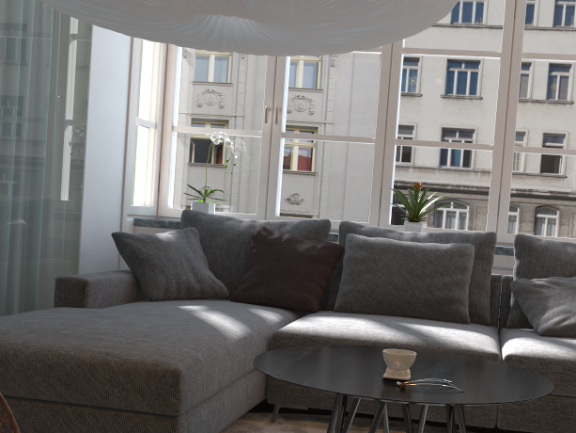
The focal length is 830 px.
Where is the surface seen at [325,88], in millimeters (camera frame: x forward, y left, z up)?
(62314, -2832, 9476)

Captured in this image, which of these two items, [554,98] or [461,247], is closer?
[461,247]

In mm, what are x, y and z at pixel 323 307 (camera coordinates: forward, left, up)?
(4368, -189, -479)

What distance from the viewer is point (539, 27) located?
56866 mm

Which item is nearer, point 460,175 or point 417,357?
point 417,357

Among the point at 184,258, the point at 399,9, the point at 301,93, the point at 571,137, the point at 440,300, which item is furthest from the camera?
the point at 301,93

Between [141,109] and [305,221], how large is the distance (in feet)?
112

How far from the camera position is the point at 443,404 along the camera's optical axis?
1.91 meters

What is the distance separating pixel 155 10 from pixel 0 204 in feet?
4.88

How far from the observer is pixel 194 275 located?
4149 mm

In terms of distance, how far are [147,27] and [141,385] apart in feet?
3.70

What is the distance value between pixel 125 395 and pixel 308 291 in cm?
164

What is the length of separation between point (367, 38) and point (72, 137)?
6.54 feet

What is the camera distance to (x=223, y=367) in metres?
2.89

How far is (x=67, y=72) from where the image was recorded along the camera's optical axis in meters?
4.08

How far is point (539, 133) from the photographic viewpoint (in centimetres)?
5667

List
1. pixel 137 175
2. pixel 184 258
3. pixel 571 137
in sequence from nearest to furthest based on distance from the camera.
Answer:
1. pixel 184 258
2. pixel 137 175
3. pixel 571 137

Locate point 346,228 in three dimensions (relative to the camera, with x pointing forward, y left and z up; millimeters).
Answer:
(4348, -306, -62)

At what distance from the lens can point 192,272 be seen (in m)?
4.15

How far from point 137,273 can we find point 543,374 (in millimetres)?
1958

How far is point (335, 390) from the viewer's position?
1.98 metres

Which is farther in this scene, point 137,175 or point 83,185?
point 137,175

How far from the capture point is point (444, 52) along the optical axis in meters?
4.83
